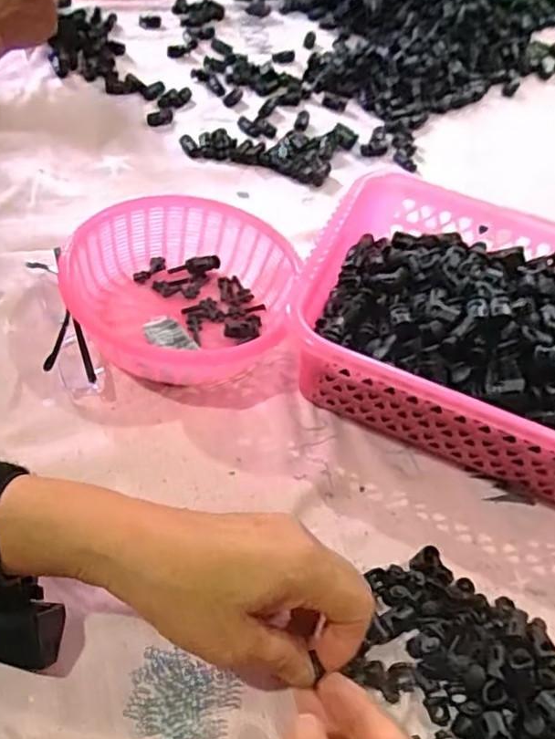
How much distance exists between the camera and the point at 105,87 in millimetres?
676

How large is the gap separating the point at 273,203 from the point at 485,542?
13.94 inches

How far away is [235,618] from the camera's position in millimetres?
249

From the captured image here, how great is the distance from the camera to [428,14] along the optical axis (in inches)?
33.65

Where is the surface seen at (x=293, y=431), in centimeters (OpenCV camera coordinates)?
(0.8, 4.5, 41.9)

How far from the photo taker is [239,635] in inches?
9.82

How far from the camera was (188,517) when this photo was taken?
270 mm

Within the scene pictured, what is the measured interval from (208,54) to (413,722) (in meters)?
0.721

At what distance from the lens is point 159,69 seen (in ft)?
2.345

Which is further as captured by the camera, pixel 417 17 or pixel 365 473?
pixel 417 17

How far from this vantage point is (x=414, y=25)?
851 millimetres

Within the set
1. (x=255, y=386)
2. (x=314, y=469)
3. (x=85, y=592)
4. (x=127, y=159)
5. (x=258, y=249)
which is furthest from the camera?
(x=127, y=159)

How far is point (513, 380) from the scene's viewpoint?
0.394 meters

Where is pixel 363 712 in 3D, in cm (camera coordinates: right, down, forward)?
(3.7, 15.1, 25.7)

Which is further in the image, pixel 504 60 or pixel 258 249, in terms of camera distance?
pixel 504 60

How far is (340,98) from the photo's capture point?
74.7 centimetres

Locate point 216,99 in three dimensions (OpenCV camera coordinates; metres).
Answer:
(-0.074, -0.279, 0.700)

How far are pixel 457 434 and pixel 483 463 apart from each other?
0.032 metres

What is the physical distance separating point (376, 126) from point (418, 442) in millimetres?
419

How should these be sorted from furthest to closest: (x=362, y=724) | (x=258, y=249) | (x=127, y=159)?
1. (x=127, y=159)
2. (x=258, y=249)
3. (x=362, y=724)

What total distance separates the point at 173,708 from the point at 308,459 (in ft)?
0.594

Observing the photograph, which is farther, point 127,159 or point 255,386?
point 127,159

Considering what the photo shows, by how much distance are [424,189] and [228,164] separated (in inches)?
7.61
